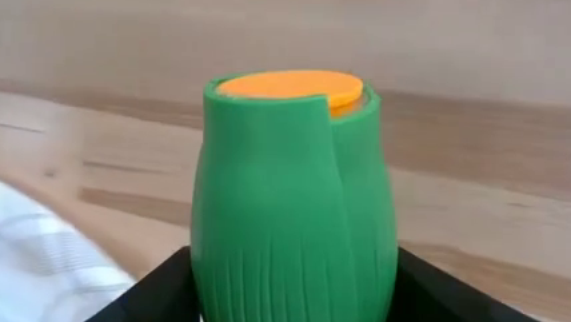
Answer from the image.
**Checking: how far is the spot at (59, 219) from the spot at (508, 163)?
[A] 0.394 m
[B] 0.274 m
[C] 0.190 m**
[C]

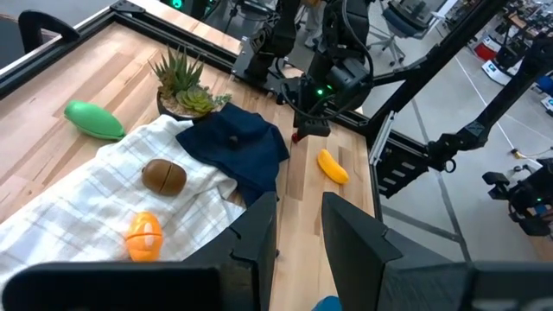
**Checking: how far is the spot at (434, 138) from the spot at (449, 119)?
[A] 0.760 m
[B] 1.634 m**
[A]

